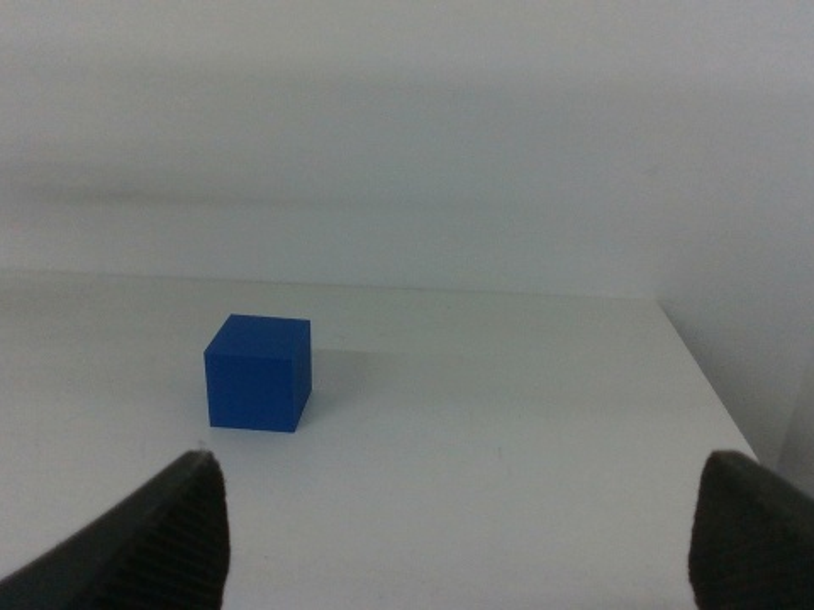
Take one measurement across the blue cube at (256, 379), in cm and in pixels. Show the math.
True size ~ 6.9 cm
Opposite edges: (253, 430), (261, 316)
Size in pixels = sqrt((261 - 253)**2 + (430 - 316)**2) = 114 px
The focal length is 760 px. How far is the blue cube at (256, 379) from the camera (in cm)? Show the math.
Distance = focal length * true size / size in pixels = 760 * 6.9 / 114 = 46.0 cm
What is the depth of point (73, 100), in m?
0.587
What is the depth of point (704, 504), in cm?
11.5
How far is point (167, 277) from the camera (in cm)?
65.1
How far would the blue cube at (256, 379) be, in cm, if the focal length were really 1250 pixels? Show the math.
Distance = focal length * true size / size in pixels = 1250 * 6.9 / 114 = 75.7 cm
